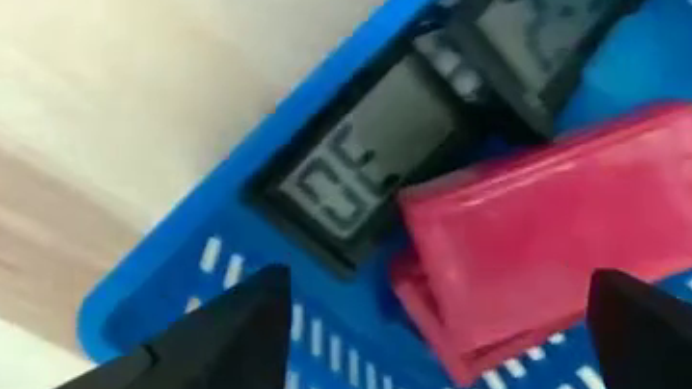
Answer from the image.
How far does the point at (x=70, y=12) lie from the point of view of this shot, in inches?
About 5.7in.
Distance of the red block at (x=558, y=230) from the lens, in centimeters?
About 12.8cm.
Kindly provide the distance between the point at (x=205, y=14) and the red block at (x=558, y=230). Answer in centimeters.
About 9.4cm.
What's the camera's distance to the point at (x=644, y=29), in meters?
About 0.160m.
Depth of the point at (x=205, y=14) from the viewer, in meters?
About 0.149m.
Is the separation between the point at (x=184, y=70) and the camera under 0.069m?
No.
